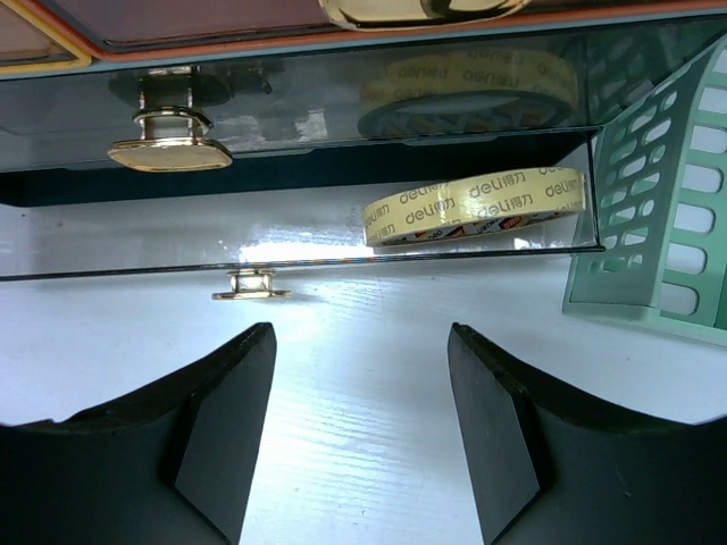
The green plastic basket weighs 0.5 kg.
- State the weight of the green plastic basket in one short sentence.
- The green plastic basket weighs 0.5 kg.
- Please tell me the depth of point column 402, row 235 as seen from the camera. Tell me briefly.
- The camera is 195 millimetres from point column 402, row 235.
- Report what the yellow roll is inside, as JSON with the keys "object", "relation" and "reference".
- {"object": "yellow roll of tape", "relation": "in", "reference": "clear drawer"}
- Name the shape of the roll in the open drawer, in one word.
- Ring
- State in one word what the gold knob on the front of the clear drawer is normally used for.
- Pulling
